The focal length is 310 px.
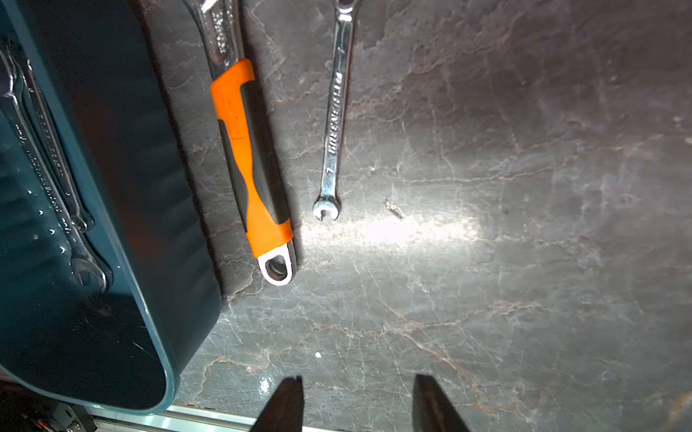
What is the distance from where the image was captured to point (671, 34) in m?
0.115

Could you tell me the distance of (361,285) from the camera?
197mm

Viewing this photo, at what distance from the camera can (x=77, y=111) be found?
12.6 cm

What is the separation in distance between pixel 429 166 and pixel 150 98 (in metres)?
0.148

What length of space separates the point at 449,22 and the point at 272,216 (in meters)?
0.123

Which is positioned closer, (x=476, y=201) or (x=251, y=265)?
(x=476, y=201)

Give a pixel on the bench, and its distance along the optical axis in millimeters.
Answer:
(589,185), 141 millimeters

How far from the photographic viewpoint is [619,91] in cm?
12.5

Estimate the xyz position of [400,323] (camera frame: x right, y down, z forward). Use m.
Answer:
(0.035, 0.065, 0.201)

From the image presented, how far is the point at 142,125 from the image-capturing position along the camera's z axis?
0.526 feet

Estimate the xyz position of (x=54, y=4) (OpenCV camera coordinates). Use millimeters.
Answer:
(-110, -75, 122)

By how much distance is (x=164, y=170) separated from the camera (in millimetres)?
174

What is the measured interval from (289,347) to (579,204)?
0.203 meters

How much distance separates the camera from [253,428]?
73 mm

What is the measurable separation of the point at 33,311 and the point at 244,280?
0.541 feet

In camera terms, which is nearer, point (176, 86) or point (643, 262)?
point (643, 262)

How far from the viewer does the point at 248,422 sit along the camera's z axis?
291 millimetres

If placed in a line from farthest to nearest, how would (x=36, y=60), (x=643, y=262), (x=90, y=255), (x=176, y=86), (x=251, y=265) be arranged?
(x=90, y=255)
(x=251, y=265)
(x=176, y=86)
(x=643, y=262)
(x=36, y=60)
